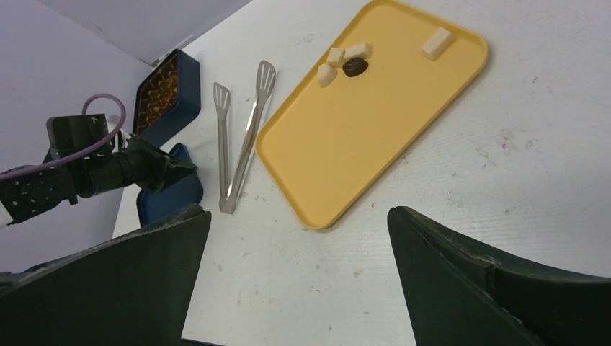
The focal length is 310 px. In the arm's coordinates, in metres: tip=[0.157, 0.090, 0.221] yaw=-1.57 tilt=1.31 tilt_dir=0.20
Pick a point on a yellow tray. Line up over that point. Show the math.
Yellow tray: at (342, 127)
Going straight down, the gripper lands at: (429, 255)
Offset right in the image ≈ -0.093 m
Offset up in the image ≈ 0.179 m
Image right, in the arm's axes = (cos(yaw), sin(yaw)) = (cos(-1.57), sin(-1.57)) = (0.001, -1.000)
Image up, in the arm's axes = (-sin(yaw), cos(yaw)) = (1.000, 0.001)
Move = offset right × image right + offset up × image up = -0.093 × (0.001, -1.000) + 0.179 × (1.000, 0.001) = (0.179, 0.093) m
New position = tip + move = (0.157, 0.090) + (0.179, 0.093) = (0.336, 0.183) m
Length of the move = √(0.179² + 0.093²) = 0.202 m
Lined up already (within 0.02 m)? 0.202 ≥ 0.02, so no
